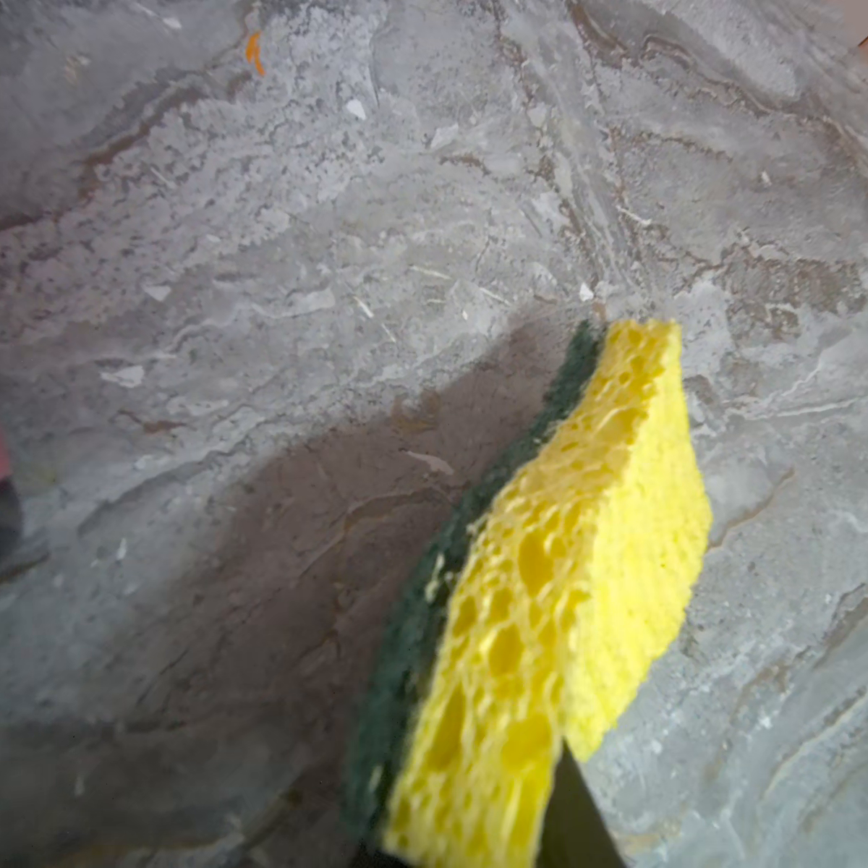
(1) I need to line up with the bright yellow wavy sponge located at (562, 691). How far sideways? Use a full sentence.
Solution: Taken left-right from the claw, the bright yellow wavy sponge located at (562, 691) is located 10 mm right.
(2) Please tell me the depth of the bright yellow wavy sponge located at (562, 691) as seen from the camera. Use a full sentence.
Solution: The bright yellow wavy sponge located at (562, 691) is at a depth of 63 mm.
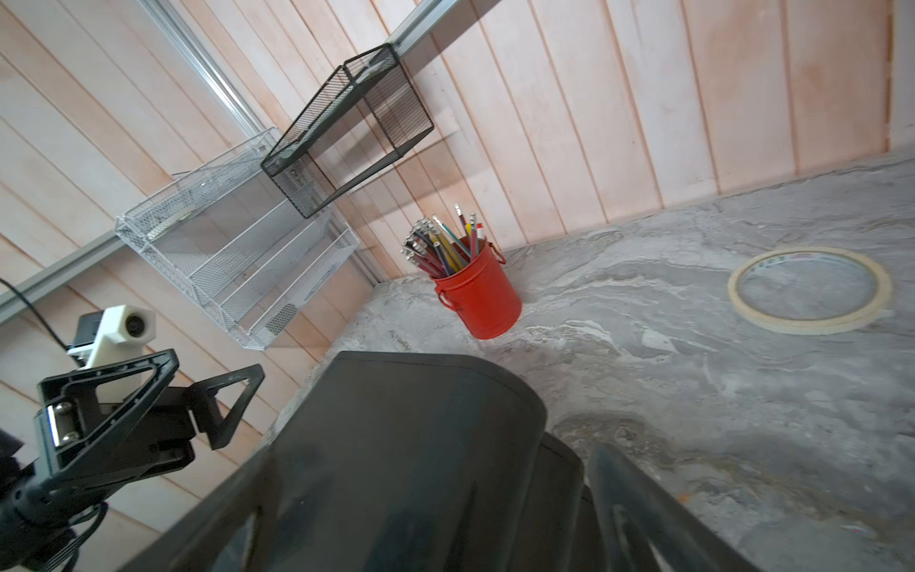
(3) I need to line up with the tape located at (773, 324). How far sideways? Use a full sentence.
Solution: Taken left-right from the claw, the tape located at (773, 324) is located 280 mm right.
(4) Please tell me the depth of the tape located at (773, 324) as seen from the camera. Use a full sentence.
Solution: The tape located at (773, 324) is at a depth of 268 mm.
